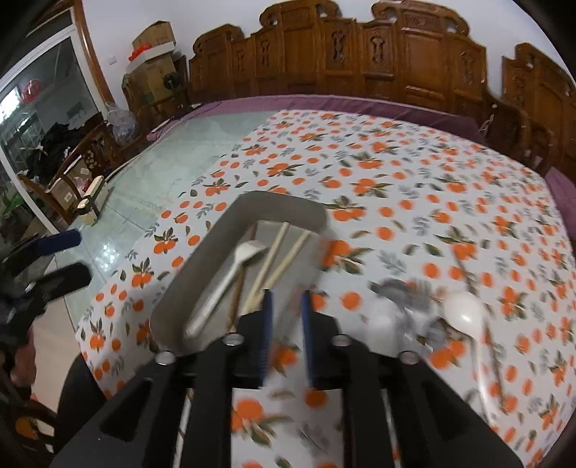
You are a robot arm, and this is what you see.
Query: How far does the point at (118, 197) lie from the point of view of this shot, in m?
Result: approx. 0.511m
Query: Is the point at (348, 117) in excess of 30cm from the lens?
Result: yes
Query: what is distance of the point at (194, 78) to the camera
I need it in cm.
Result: approx. 138.0cm
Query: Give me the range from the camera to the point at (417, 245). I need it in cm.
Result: approx. 24.5cm
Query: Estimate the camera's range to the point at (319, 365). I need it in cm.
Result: approx. 6.9cm
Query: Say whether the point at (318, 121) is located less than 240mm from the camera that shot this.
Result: no
